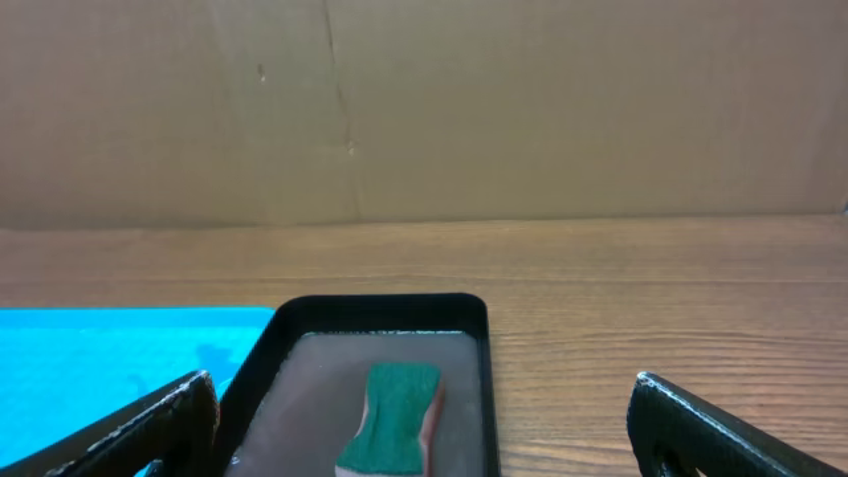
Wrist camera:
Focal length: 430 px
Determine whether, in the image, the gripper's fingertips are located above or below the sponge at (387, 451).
above

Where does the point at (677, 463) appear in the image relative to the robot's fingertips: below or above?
below

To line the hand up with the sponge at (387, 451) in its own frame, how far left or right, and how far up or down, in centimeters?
2.1 cm left, 15.7 cm down

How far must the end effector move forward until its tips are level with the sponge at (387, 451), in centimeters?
about 11.2 cm

